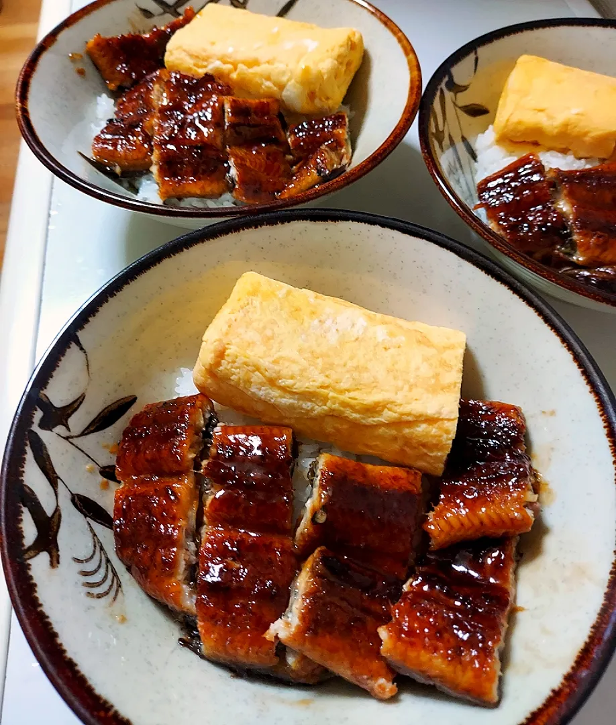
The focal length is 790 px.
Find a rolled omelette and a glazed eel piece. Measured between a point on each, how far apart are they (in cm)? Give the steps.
Rolled omelette: pixel (334, 372), depth ≈ 27.0 cm
Glazed eel piece: pixel (248, 552), depth ≈ 25.3 cm
Offset across the image ≈ 6.4 cm
Depth offset = 27.0 - 25.3 = 1.7 cm
Straight-line distance = √(offset across the image² + depth offset²) = √(6.4² + 1.7²) = 6.6 cm
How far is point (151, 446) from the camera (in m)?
0.272
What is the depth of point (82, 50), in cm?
37.3
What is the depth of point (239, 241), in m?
0.295
